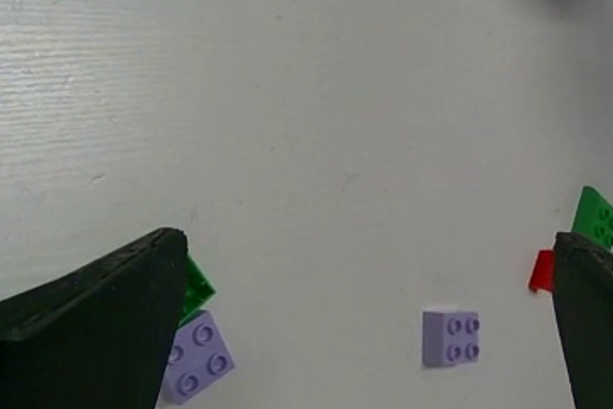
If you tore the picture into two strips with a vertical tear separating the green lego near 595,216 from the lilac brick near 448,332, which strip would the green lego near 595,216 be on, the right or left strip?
Right
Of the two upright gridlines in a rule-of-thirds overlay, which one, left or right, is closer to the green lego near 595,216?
Right
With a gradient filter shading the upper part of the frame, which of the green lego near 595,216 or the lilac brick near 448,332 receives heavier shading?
The green lego
